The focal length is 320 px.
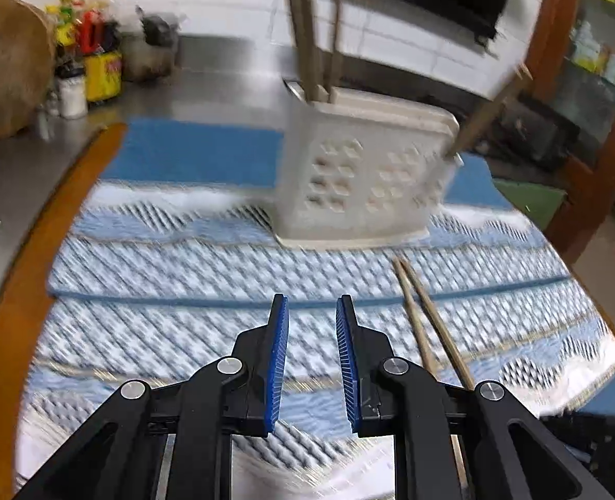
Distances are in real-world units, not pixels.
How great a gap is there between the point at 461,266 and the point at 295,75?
0.90 m

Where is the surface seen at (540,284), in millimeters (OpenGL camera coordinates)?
(321, -55, -353)

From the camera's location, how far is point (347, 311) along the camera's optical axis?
0.365 feet

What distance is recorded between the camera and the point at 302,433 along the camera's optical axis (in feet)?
0.61

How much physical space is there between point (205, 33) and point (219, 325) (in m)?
0.98

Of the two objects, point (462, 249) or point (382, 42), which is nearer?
point (462, 249)

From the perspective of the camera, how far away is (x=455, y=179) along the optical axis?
0.51 meters

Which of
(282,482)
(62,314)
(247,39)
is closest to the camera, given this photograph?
(282,482)

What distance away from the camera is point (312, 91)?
21.6 cm

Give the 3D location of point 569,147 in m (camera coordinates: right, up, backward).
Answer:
(1.007, 0.369, -0.864)

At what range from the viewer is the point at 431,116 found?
322 millimetres

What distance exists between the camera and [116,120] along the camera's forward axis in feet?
1.64

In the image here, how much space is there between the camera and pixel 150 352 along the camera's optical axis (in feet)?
0.67

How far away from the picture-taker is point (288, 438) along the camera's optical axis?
18.2cm

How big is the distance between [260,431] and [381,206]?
27.1cm

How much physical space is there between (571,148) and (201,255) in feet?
4.33

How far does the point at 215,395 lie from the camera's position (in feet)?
0.23

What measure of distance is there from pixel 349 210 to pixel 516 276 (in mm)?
248

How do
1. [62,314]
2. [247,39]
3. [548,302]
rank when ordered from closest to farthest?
[62,314] < [548,302] < [247,39]

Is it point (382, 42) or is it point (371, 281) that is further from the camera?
point (382, 42)

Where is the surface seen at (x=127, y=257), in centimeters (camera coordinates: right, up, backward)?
(-16.2, -0.9, -25.5)

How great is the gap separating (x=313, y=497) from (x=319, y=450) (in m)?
0.03

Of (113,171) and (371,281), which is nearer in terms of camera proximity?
(371,281)
